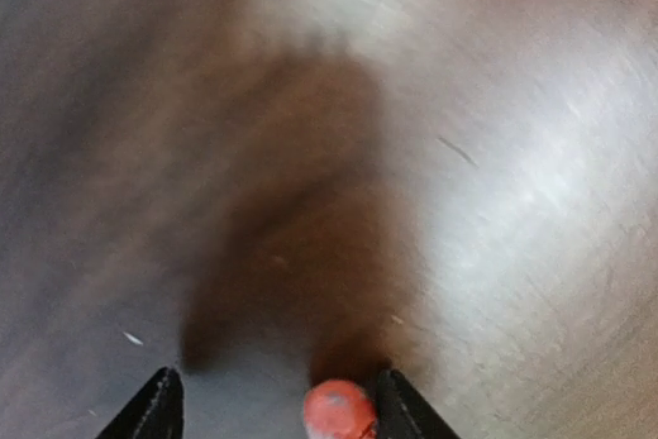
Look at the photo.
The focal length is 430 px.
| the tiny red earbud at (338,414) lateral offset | Right by 1.4 cm. |
